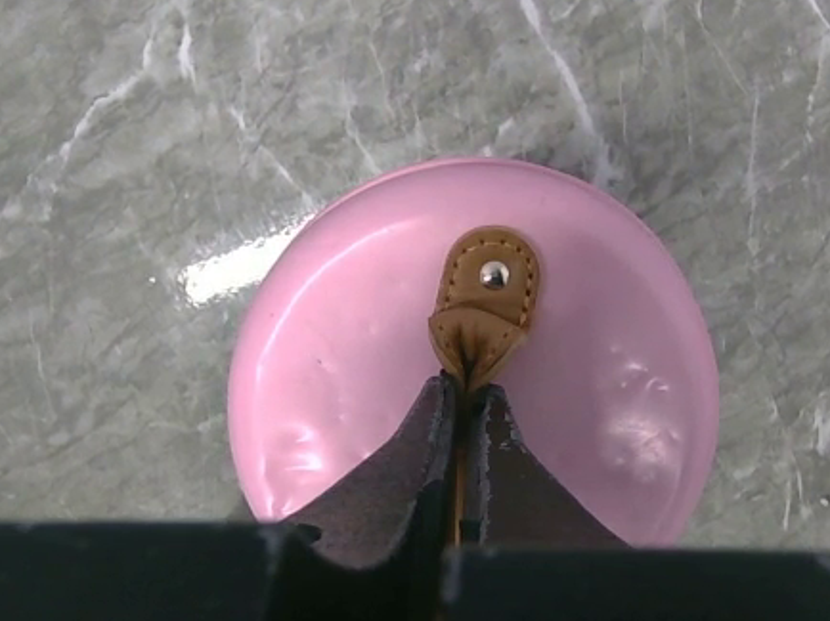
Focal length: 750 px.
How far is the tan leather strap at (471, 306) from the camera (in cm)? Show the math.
True span ≈ 1.9 cm
Endpoints: (439, 298), (532, 322)
Span in the image = sqrt((532 - 439)^2 + (322 - 298)^2) = 96 px
Distance from the camera = focal length * true span / span in the image = 750 * 1.9 / 96 = 14.8 cm
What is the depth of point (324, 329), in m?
0.154
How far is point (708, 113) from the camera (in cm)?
32.5
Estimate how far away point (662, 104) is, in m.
0.324
